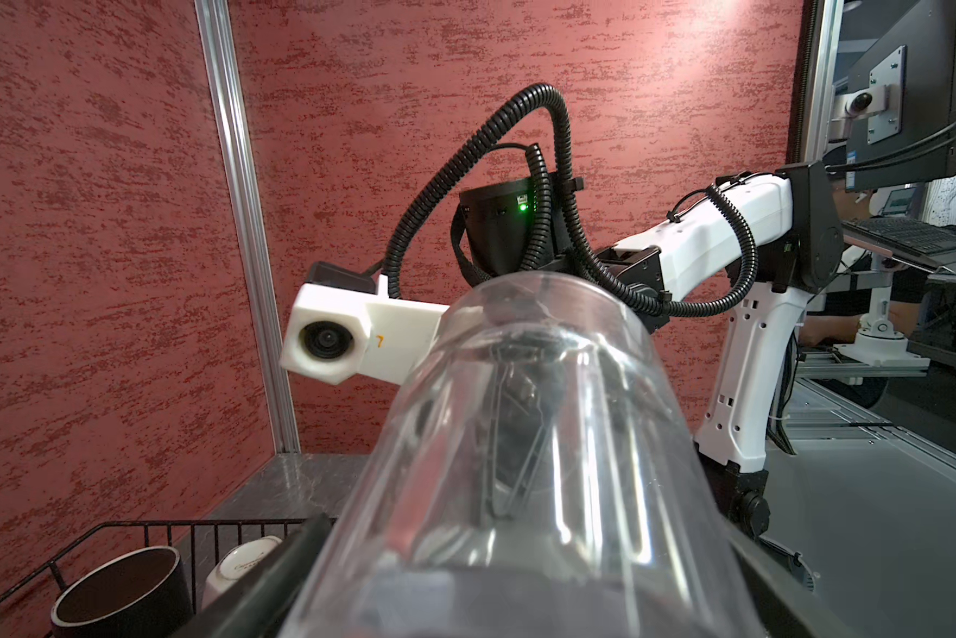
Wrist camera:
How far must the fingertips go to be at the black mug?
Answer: 434 mm
